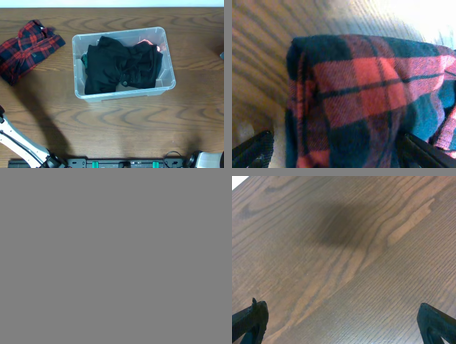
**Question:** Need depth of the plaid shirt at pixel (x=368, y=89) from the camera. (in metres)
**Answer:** 0.081

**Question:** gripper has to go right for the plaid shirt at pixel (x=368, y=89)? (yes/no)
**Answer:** Yes

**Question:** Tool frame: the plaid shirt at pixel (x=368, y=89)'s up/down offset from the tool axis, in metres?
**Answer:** 0.034 up

